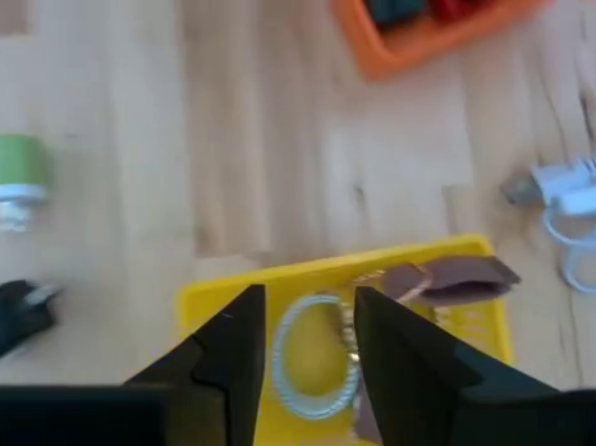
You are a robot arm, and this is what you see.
What translation, sideways and vertical only, points the jaws at the orange basket seen at (394, 40)? In inches, please.
=> right: 2.6 in; up: 3.0 in
Report the distance the orange basket seen at (394, 40) lies ahead of the fingertips along the gripper's heading. In inches, please.
=> 7.5 in
